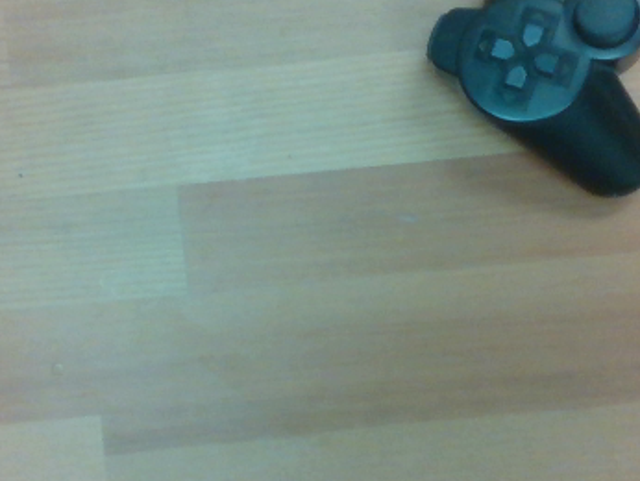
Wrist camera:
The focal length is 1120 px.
Kindly provide the distance between the point at 274,339 and the point at 589,465. In inches, please.
5.1 inches
Estimate the camera's range to the point at 274,339. In inches, please.
17.0 inches
Compute the depth of the point at 509,30 in camera coordinates. In inches, please.
15.5 inches
How far is it from the point at 333,404 over to the point at 509,30 in inches?
6.1 inches
Based on this photo, what's the distance between the point at 37,95 and the point at 478,454 in inches?
8.6 inches
